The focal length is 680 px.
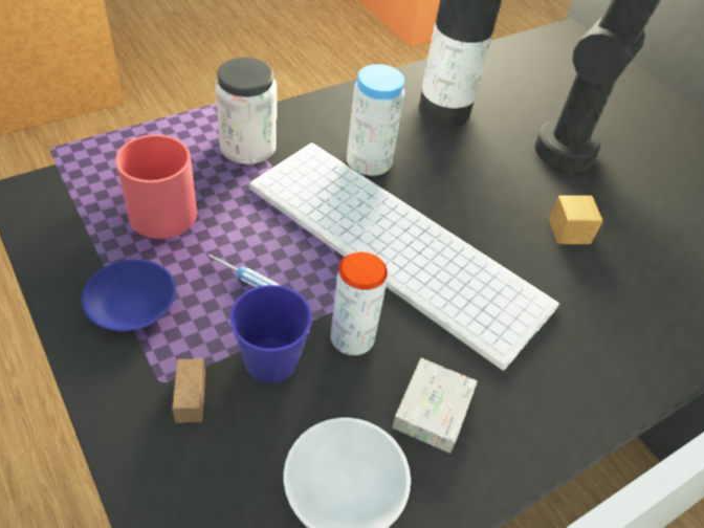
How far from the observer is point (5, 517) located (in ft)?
4.576

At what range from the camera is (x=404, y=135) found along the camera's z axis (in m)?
1.083

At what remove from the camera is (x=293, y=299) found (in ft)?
2.475

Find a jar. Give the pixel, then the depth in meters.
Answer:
(246, 110), 0.925 meters

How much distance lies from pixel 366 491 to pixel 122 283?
39.1 cm

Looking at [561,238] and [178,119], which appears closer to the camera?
[561,238]

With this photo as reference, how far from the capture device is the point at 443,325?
0.837 m

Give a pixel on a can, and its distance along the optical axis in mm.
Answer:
(357, 302), 721 mm

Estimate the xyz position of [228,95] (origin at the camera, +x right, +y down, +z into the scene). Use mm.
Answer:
(-167, -228, 916)

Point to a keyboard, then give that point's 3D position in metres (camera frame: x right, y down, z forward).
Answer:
[410, 254], at (0.077, -0.013, 0.895)

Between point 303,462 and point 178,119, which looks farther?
point 178,119

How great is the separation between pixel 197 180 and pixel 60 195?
186 millimetres

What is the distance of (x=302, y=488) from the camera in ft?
2.232

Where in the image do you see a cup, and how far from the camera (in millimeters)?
(270, 328), 794 millimeters

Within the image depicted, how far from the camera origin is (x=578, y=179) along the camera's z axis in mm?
1051

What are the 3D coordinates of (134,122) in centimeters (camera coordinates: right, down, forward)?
(-72.3, -47.2, 224.5)

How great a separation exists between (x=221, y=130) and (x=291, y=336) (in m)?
0.352

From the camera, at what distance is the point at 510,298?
0.862m

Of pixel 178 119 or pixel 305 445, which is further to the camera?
pixel 178 119

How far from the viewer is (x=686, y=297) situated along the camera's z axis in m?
0.913

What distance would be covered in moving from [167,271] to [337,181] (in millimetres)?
282
